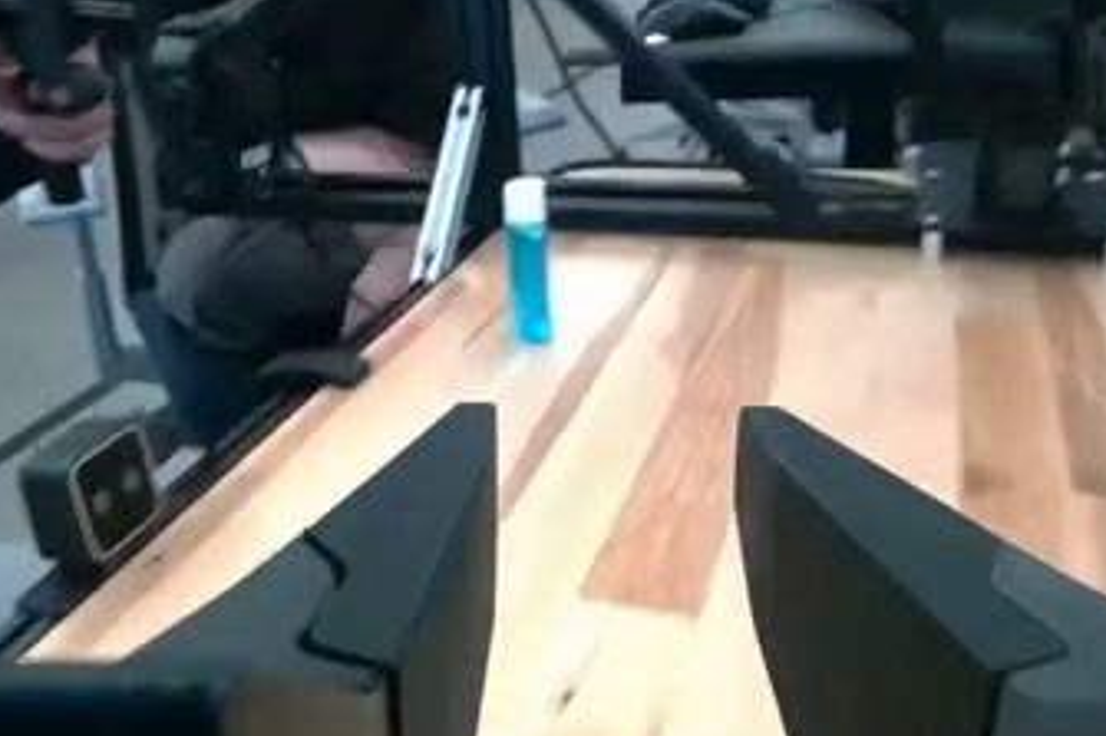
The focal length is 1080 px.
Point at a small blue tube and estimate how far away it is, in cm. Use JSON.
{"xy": [526, 222], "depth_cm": 59.5}
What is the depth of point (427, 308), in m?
0.675
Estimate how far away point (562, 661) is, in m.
0.368
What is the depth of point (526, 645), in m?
0.376
